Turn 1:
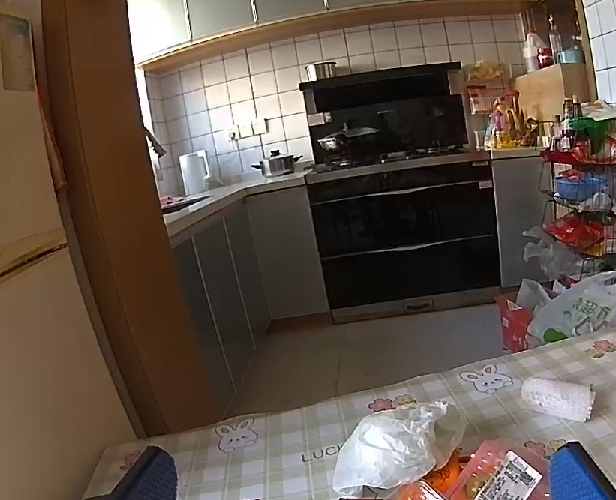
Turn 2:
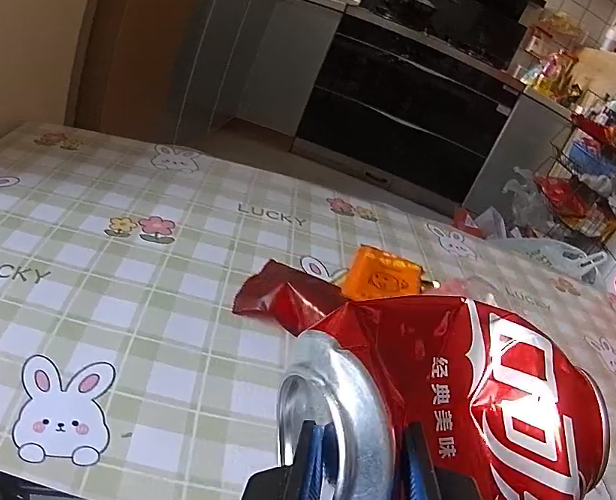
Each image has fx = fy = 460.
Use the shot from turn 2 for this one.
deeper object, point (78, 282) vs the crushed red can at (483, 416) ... point (78, 282)
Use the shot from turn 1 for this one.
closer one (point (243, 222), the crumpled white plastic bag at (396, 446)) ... the crumpled white plastic bag at (396, 446)
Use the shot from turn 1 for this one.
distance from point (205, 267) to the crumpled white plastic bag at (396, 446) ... 1.28 meters
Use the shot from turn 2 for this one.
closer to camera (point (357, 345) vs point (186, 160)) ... point (357, 345)
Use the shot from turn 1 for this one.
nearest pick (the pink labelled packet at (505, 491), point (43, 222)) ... the pink labelled packet at (505, 491)
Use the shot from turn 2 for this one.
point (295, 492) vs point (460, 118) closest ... point (295, 492)
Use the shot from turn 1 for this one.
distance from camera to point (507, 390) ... 0.71 meters
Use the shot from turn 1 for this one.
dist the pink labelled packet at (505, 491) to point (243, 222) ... 1.91 meters
